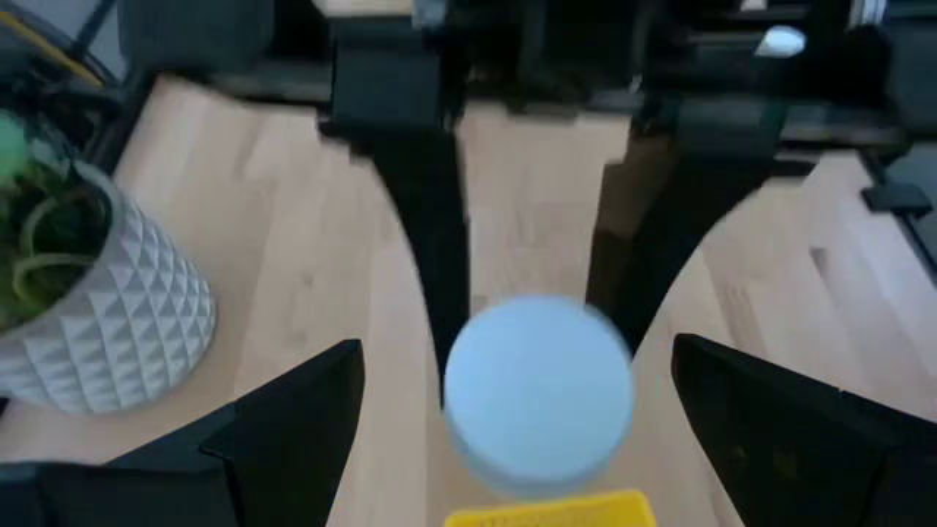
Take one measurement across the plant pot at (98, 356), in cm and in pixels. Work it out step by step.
Actual size ≈ 13.0 cm
Edges: (71, 412), (156, 227)
Size in the image = √((156 - 71)² + (412 - 227)²) = 204 px
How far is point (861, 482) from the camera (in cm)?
6.0
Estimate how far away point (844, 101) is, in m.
0.101
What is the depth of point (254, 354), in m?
0.359
